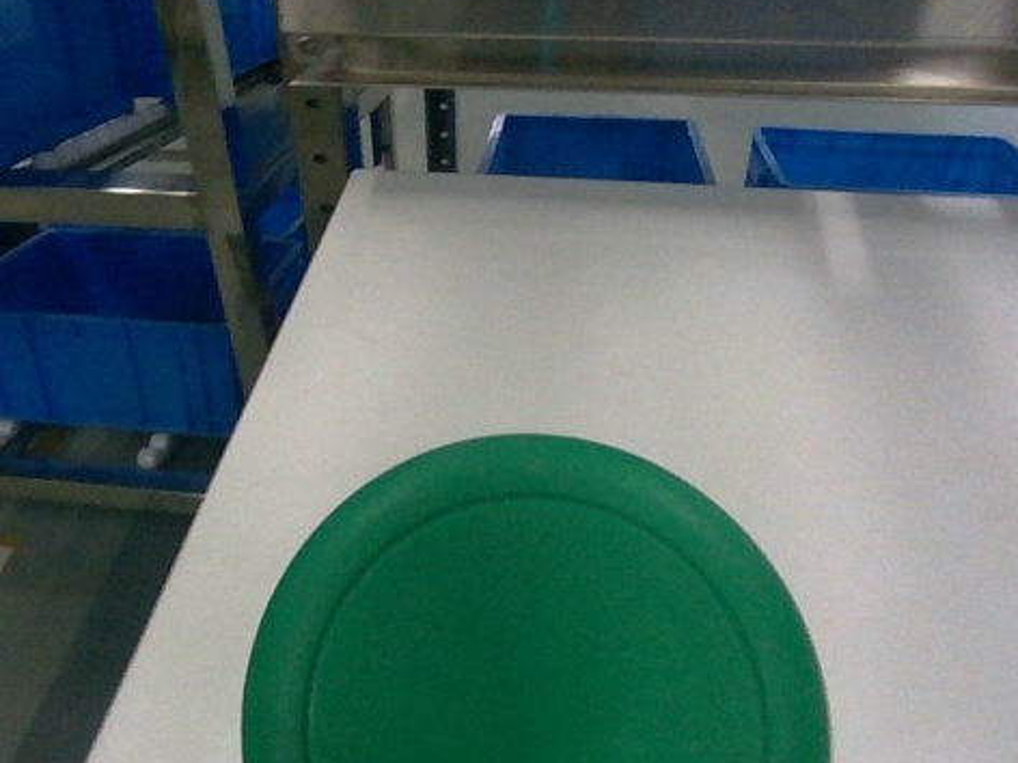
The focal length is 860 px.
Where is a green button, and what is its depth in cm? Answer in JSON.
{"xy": [538, 690], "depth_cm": 6.4}
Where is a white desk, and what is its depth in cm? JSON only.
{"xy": [738, 315], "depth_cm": 50.5}
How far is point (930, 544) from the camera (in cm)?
38.1
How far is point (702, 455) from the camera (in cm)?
42.8
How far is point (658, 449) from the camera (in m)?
0.432
